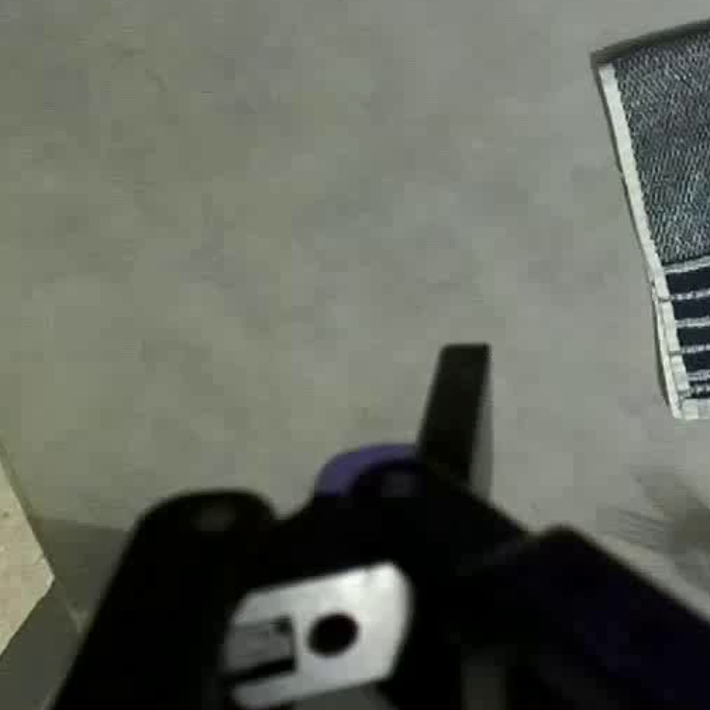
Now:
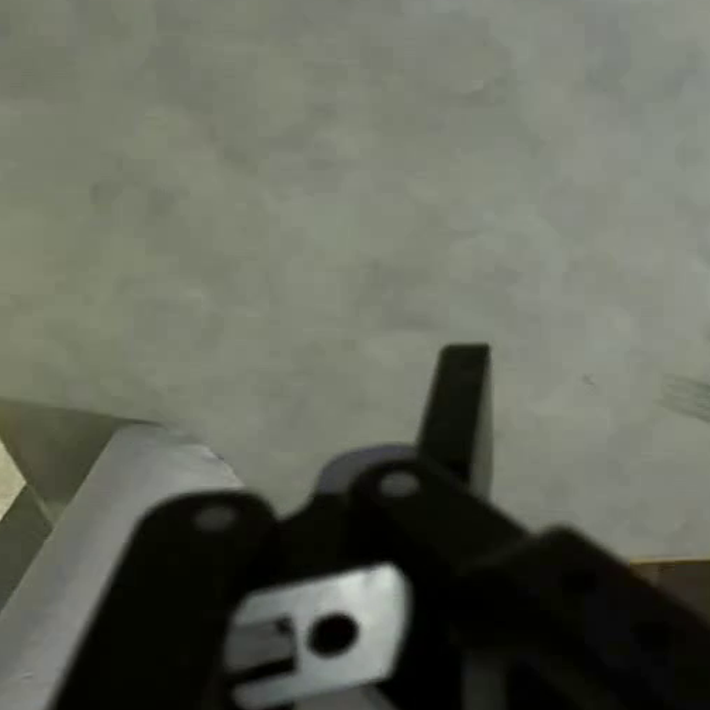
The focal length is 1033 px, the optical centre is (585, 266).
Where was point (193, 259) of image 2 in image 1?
[218, 404]
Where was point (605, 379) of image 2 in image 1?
[546, 506]
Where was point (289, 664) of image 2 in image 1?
on the gripper
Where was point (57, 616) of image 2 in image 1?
hidden
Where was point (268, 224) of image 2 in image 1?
[279, 377]
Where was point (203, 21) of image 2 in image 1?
[241, 225]
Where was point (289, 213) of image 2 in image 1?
[297, 369]
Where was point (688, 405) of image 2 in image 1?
[614, 528]
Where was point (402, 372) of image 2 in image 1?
hidden
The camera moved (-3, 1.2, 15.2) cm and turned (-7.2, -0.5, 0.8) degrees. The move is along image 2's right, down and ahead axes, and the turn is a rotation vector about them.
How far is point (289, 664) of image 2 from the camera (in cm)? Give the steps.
Match in image 1: it moves with the camera, so can't triangulate
Depth ~ 11.2 cm
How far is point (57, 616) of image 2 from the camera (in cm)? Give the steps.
Match in image 1: hidden, so can't triangulate
Depth ~ 52.2 cm
